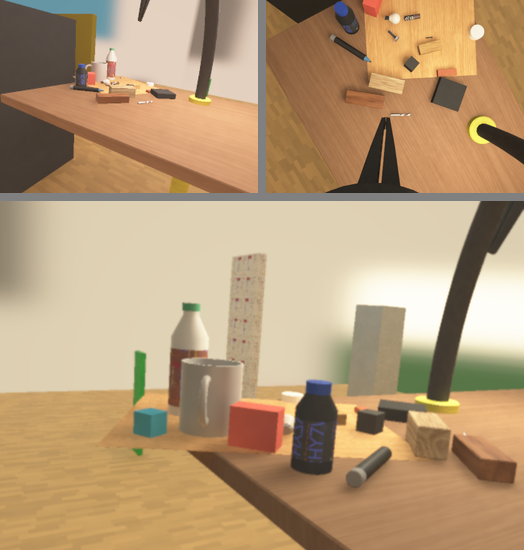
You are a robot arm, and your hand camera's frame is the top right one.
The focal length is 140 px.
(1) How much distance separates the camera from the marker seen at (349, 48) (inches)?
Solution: The marker seen at (349, 48) sits 17.3 inches from the camera.
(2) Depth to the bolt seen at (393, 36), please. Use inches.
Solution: The depth of the bolt seen at (393, 36) is 17.6 inches.
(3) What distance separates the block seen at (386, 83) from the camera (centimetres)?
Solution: The camera sees the block seen at (386, 83) at a depth of 42.2 centimetres.
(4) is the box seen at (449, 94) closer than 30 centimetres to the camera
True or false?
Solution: False
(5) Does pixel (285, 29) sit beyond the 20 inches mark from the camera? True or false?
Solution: True
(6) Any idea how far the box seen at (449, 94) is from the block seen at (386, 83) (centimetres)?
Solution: The distance of the box seen at (449, 94) from the block seen at (386, 83) is about 19.8 centimetres.
